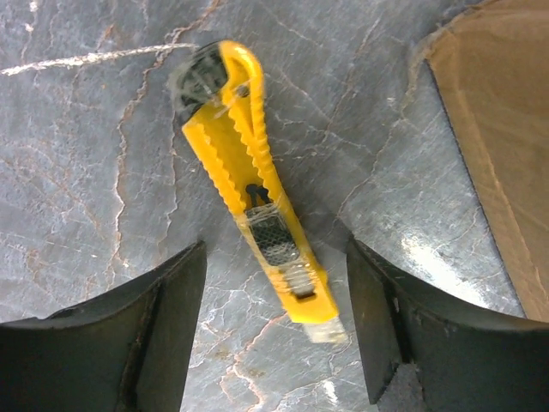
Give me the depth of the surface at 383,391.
98mm
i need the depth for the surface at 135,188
136mm
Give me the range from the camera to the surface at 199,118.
111mm
